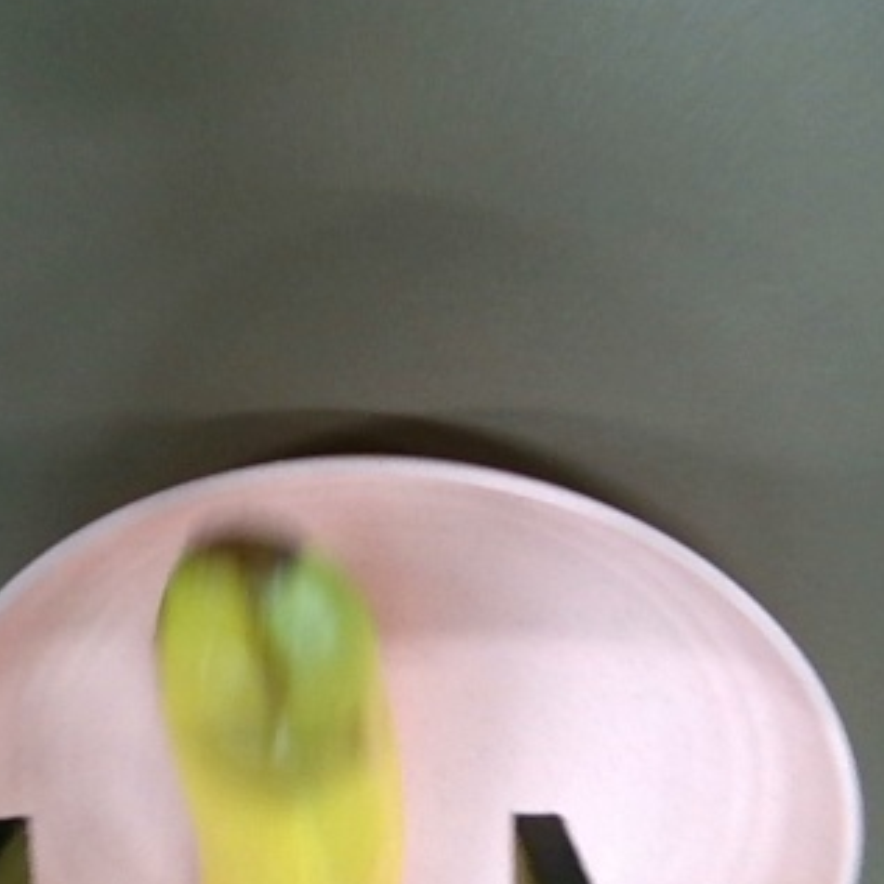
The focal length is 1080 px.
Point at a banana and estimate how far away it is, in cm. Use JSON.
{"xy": [277, 821], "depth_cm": 20.4}
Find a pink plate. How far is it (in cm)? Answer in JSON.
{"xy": [642, 709], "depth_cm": 22.7}
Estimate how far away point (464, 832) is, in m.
0.248
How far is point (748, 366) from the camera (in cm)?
20.4
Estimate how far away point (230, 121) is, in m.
0.191
